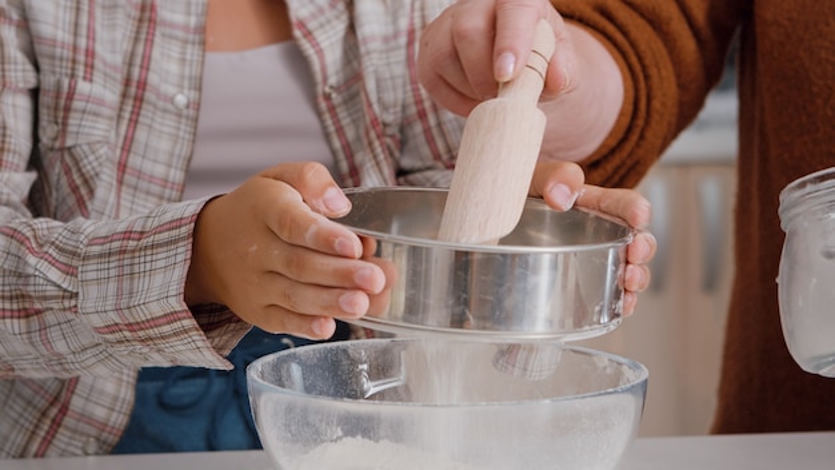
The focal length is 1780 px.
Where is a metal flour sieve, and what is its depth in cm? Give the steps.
Position in the image: (498, 275)
Edge pixels: (338, 219), (620, 289)
Size in the image = √((620 − 338)² + (289 − 219)²) = 291 px
Real size ≈ 18.0 cm
Depth = focal length × real size ÷ size in the image = 1780 × 18.0 ÷ 291 = 110.1 cm
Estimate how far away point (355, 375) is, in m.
1.253
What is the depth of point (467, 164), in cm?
118.6
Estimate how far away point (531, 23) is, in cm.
128.7
